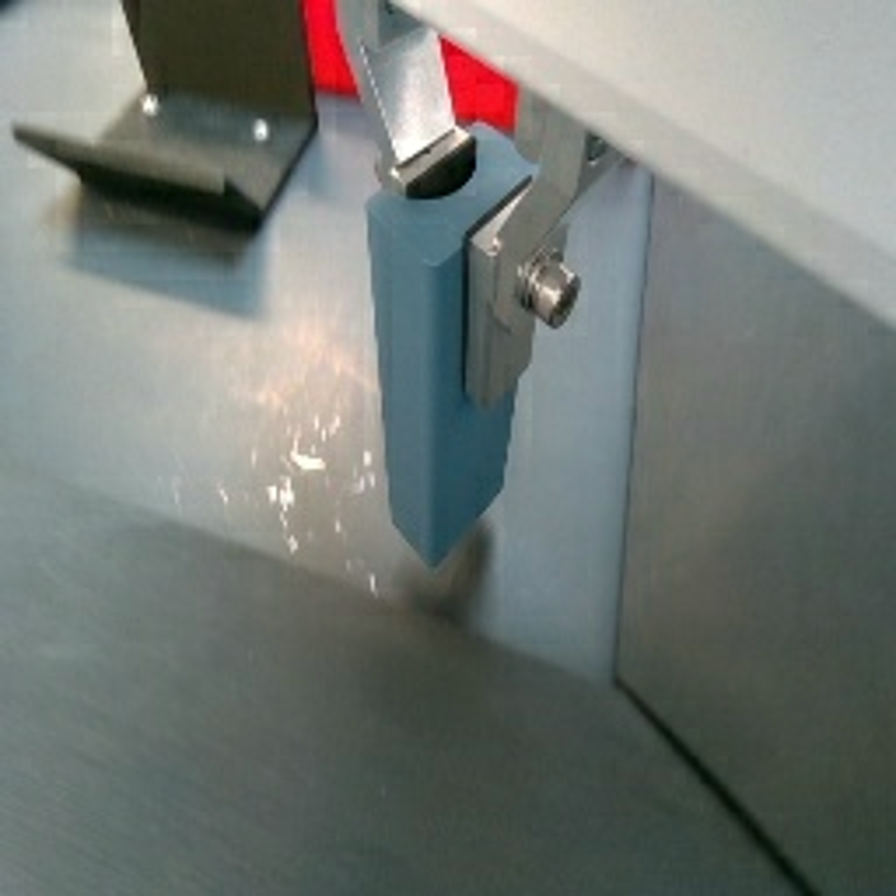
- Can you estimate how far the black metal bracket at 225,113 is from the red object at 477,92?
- 6.2 inches
